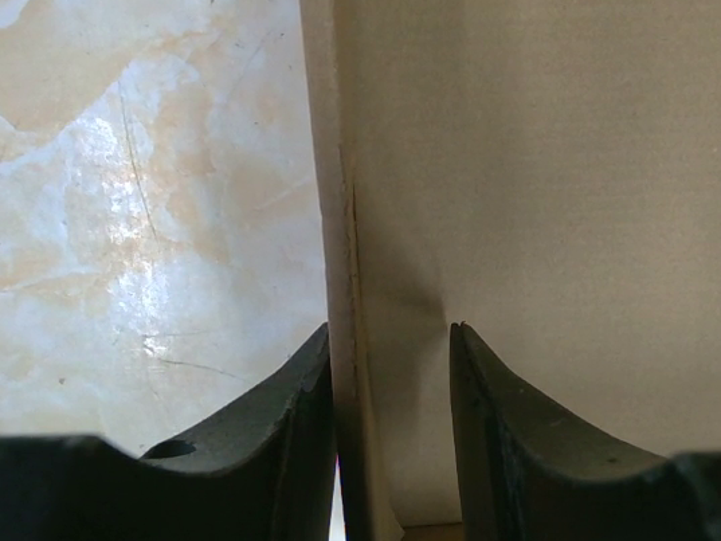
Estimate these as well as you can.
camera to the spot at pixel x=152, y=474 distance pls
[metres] Estimated at 0.041 metres.
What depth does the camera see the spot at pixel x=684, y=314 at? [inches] 6.2 inches from the camera.
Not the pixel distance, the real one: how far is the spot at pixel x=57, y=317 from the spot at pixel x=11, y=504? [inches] About 5.5 inches, straight-line.
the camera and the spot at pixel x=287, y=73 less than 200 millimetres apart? Yes.
